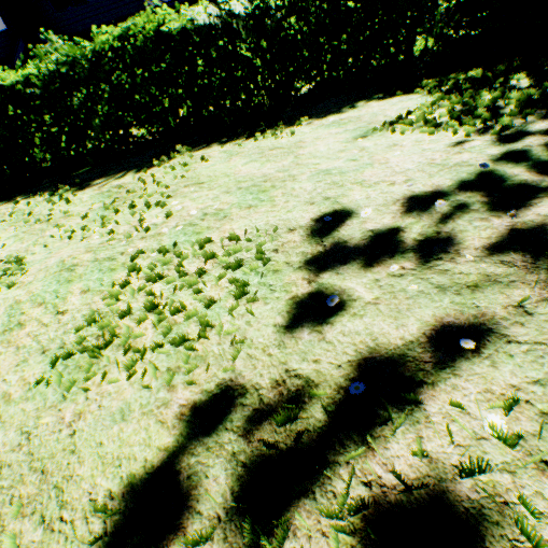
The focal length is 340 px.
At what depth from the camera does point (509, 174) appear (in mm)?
2691

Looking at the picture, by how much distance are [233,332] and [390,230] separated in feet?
4.51

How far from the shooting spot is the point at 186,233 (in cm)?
361

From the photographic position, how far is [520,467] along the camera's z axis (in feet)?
3.95

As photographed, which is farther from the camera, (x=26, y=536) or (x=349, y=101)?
(x=349, y=101)

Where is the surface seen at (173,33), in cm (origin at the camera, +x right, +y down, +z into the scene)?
(-207, -497, 687)

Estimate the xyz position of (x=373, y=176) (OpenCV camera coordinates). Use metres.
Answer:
(0.98, -0.98, 3.36)

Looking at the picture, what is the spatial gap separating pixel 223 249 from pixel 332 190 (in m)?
1.23

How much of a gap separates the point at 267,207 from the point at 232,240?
59cm

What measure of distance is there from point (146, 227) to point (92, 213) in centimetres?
214

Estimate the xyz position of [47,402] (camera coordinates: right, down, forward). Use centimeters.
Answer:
(-147, 82, 230)

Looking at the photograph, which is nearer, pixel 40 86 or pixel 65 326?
pixel 65 326

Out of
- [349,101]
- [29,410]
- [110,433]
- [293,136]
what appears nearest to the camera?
[110,433]

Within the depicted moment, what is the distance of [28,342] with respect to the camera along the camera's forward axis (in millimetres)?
2878

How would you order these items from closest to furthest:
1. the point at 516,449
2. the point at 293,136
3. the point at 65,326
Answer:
1. the point at 516,449
2. the point at 65,326
3. the point at 293,136

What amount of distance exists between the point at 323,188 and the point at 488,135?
5.77ft

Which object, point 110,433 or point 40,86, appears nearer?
point 110,433

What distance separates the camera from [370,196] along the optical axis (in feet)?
9.98

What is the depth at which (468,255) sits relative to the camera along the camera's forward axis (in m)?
2.07

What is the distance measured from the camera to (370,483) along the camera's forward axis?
1348 mm

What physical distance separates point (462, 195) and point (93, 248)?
12.5ft

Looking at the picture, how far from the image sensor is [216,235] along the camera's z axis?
3395 mm

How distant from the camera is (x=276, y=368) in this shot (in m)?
1.94
